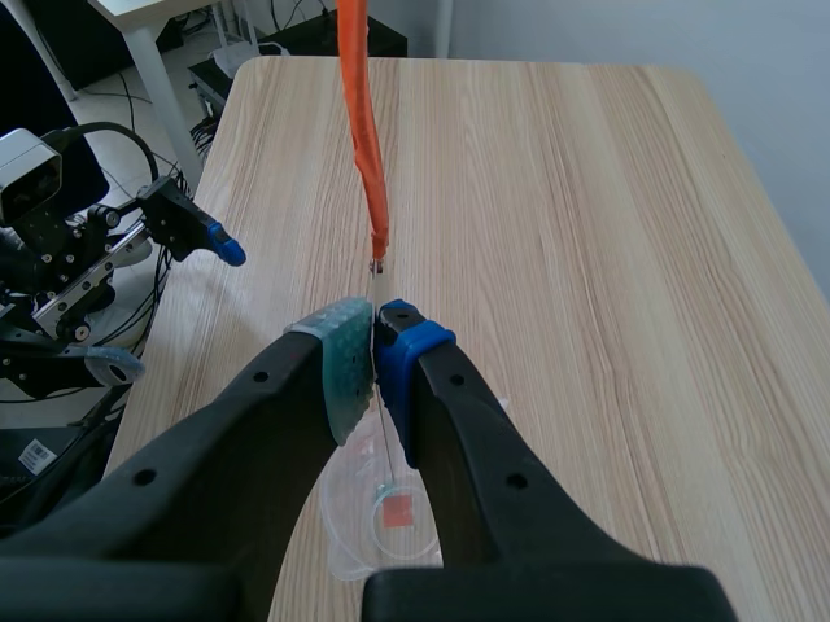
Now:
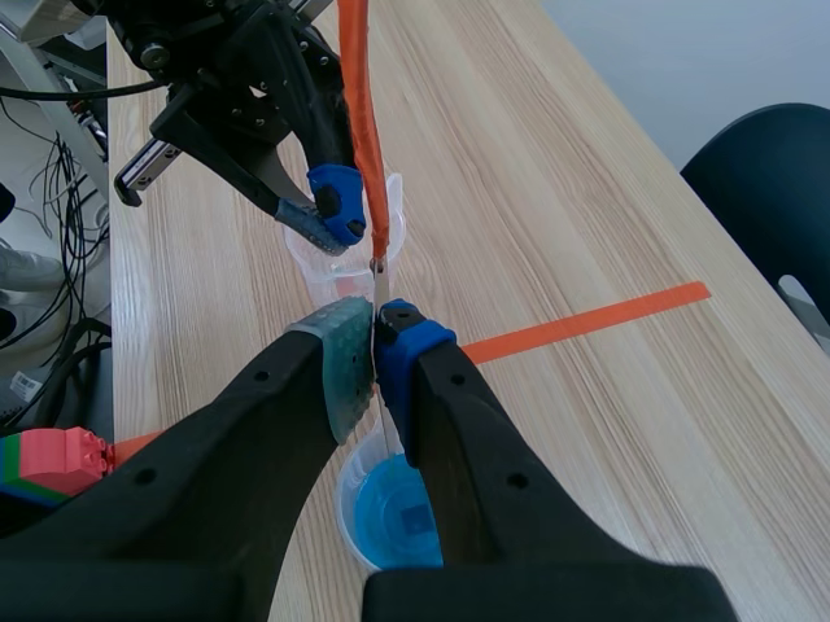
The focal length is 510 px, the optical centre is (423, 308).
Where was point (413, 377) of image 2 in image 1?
on the gripper
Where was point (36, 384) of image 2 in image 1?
[51, 455]
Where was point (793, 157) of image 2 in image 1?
out of view
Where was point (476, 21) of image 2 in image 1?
[651, 150]
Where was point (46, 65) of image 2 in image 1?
[190, 84]
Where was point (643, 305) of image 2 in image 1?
out of view
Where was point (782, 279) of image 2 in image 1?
out of view
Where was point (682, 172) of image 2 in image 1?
out of view
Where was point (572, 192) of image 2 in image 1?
[741, 441]
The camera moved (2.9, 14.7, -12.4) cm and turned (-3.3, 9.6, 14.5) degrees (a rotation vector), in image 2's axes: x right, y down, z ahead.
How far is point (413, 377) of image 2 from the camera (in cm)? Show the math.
Same point in image 1: it moves with the camera, so can't triangulate
Depth ≈ 10.2 cm
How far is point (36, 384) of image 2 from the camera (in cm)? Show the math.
Same point in image 1: (51, 455)
Lens distortion: small
Corrected for the turn = (51, 455) rotated by (3.3, -9.6, -14.5) degrees = (-33, 553)
Disparity in y = 553 - 384 = 169 px
Pixels from centre = 553 - 308 = 245 px
Depth = (focal length · move down - pixels from centre · move ahead) / disparity = (510 · 14.7 - 245 · (-12.4)) / 169 = (7497 - (-3038)) / 169 = 10535 / 169 = 62.3 cm
